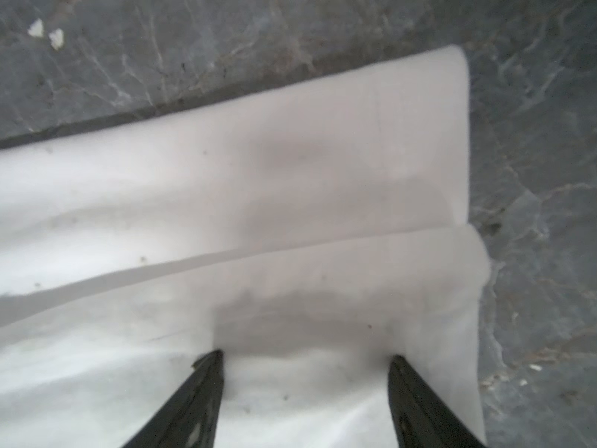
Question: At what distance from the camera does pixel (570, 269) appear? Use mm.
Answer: 86 millimetres

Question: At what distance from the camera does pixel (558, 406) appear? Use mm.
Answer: 94 millimetres

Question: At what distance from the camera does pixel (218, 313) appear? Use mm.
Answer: 97 millimetres

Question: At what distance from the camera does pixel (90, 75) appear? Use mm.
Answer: 89 millimetres

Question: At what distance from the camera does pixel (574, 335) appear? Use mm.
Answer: 89 millimetres

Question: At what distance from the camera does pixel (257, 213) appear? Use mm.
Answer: 90 millimetres

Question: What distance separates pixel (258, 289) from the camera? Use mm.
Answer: 94 millimetres

